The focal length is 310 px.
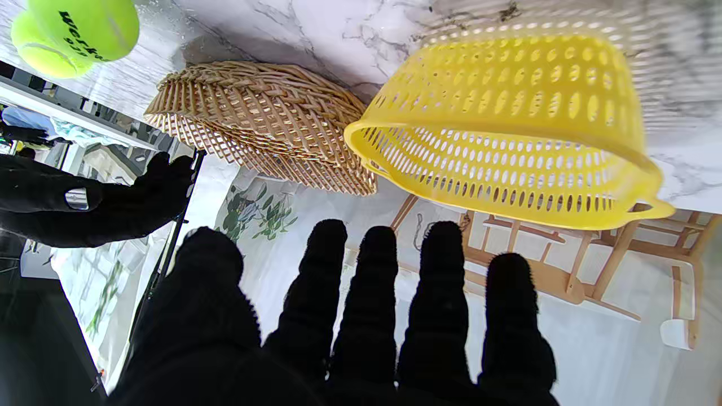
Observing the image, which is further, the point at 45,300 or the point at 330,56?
the point at 45,300

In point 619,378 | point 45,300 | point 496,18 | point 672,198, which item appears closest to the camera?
point 496,18

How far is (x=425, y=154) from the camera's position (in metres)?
0.28

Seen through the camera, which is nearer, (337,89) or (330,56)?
(330,56)

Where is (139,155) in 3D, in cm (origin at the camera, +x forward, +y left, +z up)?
(193.2, 135.5, 37.7)

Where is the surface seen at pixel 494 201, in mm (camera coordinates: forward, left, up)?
(268, -123, 13)

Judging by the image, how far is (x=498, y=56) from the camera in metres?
0.15

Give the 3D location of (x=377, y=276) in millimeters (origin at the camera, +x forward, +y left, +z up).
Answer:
(123, -9, -24)

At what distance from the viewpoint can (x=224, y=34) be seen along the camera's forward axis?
0.26 metres

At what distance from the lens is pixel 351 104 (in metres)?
0.28

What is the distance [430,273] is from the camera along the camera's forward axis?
11.8 cm

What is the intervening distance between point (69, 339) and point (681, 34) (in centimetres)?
445.8

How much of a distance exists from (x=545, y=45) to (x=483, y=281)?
596mm

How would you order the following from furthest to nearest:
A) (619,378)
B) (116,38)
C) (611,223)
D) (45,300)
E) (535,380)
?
1. (45,300)
2. (619,378)
3. (116,38)
4. (611,223)
5. (535,380)

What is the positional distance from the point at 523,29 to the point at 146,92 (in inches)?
23.21

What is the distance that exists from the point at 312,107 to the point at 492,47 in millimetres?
144

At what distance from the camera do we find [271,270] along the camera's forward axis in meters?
0.90

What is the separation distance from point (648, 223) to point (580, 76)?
2.053ft

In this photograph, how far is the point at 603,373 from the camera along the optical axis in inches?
21.77

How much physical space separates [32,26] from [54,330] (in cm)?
436.2

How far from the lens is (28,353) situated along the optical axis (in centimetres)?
333.4

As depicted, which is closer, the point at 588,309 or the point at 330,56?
the point at 330,56

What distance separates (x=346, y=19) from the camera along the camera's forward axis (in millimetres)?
193
